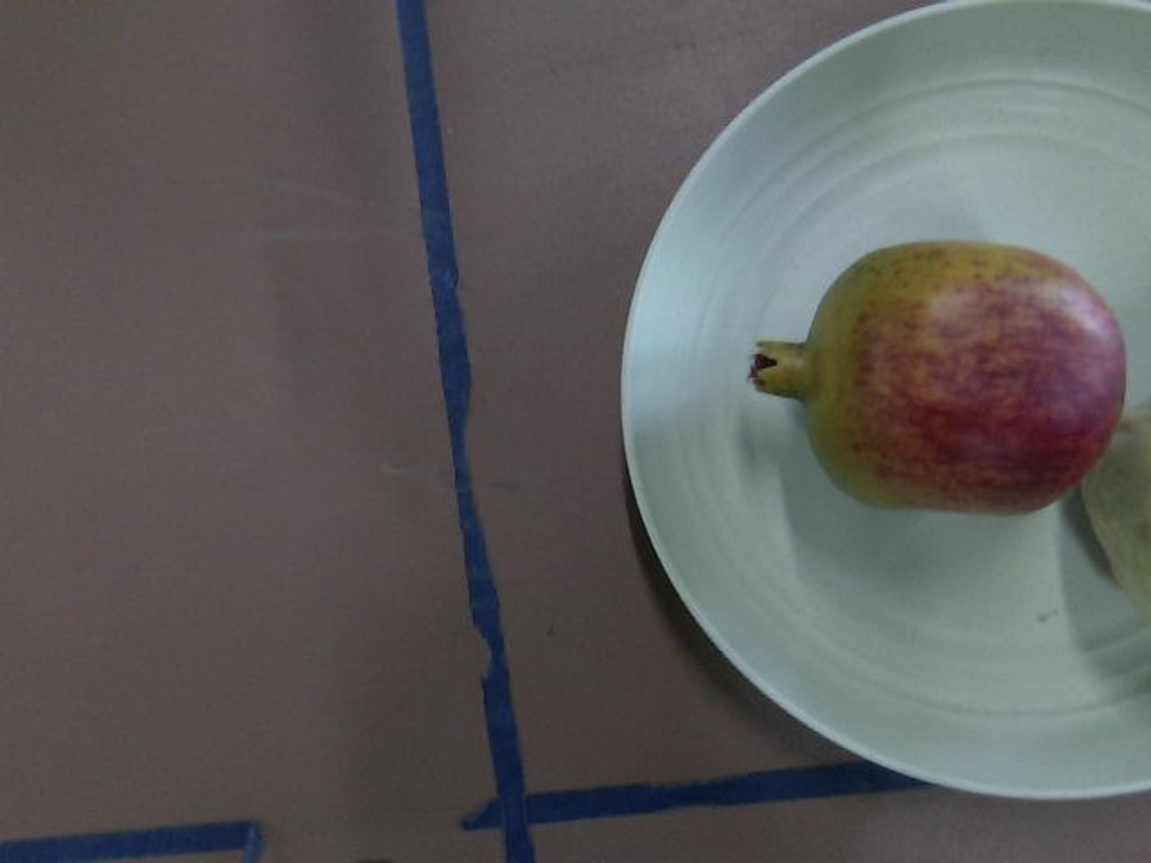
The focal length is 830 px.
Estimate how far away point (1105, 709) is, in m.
0.244
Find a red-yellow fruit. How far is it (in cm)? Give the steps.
Position in the image: (957, 376)
Edge pixels: (930, 508), (947, 241)
Apparent size = √((947 − 930)² + (508 − 241)²) = 268 px
Actual size ≈ 6.5 cm
Distance from the camera = focal length × actual size ÷ apparent size = 830 × 6.5 ÷ 268 = 20.1 cm
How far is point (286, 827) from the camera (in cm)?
28.9
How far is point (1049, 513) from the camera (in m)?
0.254
